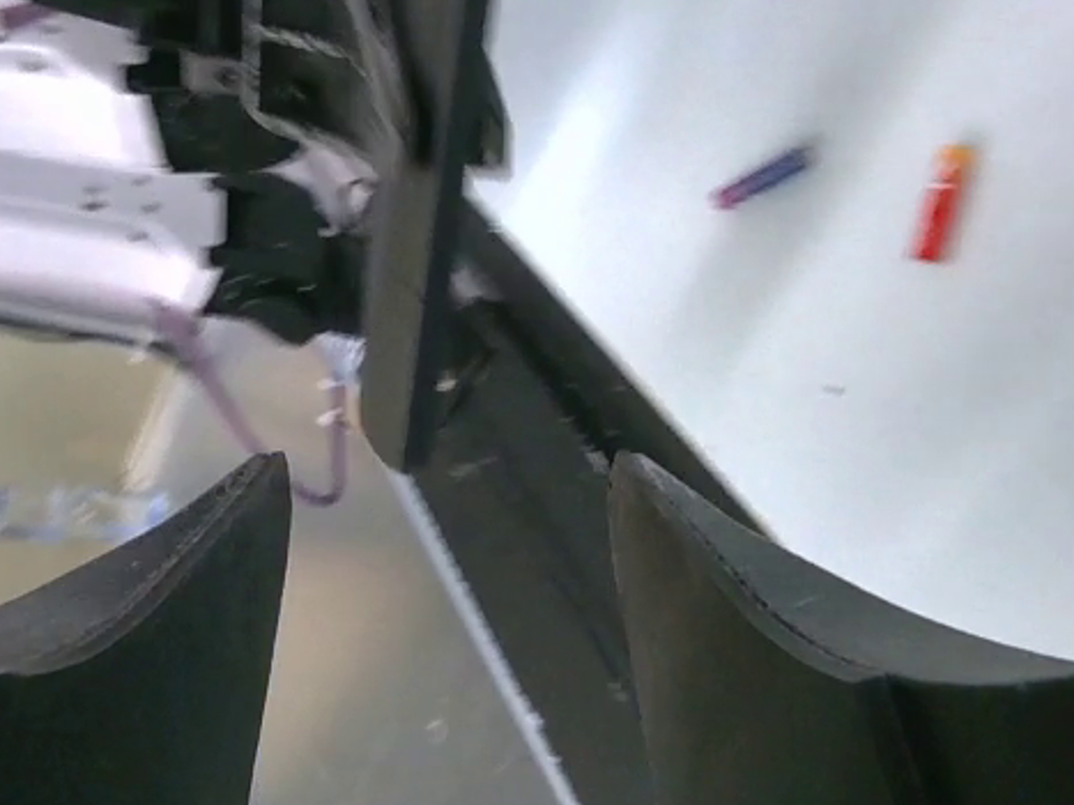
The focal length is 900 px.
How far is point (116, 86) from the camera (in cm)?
36.1
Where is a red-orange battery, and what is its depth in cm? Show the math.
Location: (955, 164)
Opposite edges: (927, 262), (959, 147)
Apparent span = sqrt((959 - 927)^2 + (262 - 147)^2) = 119 px
Physical span ≈ 4.3 cm
Distance from the camera = focal length * physical span / apparent span = 900 * 4.3 / 119 = 32.5 cm
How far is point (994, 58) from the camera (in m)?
0.323
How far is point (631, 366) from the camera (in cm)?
44.5
